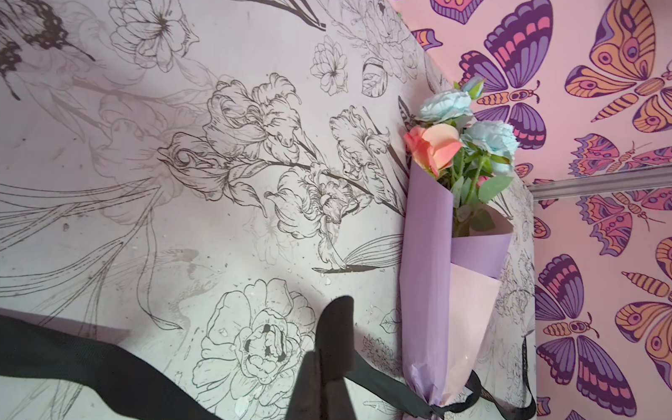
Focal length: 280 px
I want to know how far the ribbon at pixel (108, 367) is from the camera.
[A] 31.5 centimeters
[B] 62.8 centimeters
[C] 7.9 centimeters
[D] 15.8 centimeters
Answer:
[D]
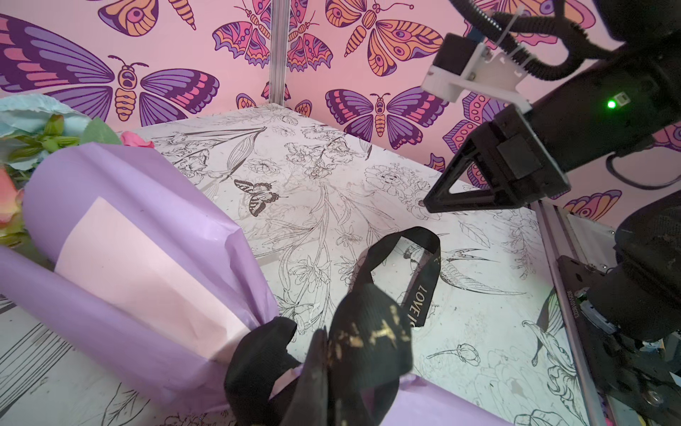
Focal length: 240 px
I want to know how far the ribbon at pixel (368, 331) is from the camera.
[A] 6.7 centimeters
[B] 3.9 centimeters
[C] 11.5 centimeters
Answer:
[A]
